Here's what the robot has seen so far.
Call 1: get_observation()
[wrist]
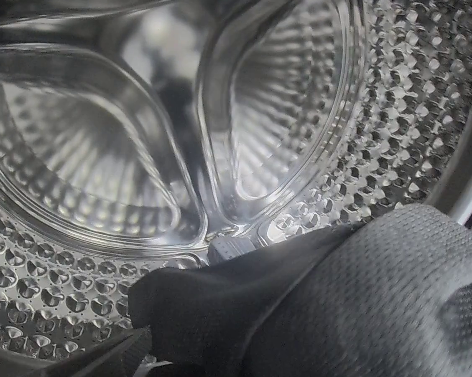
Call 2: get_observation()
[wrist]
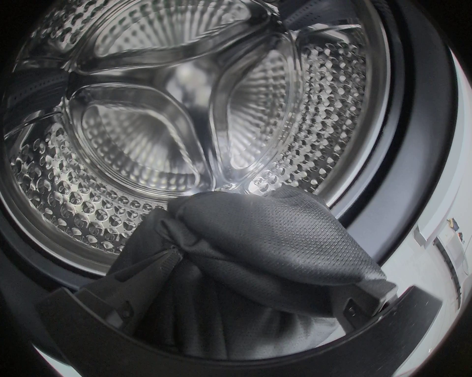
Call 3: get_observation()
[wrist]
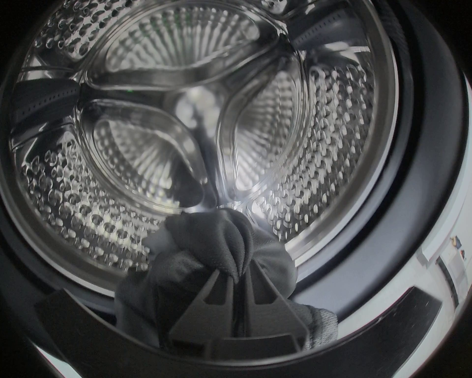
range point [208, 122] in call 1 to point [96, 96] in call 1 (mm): 121
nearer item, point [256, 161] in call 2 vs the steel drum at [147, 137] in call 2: steel drum at [147, 137] in call 2
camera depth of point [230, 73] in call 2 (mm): 178
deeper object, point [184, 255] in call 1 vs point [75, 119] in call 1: point [184, 255] in call 1
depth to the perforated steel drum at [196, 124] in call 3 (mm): 212
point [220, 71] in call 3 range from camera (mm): 174
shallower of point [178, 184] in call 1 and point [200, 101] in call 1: point [200, 101] in call 1
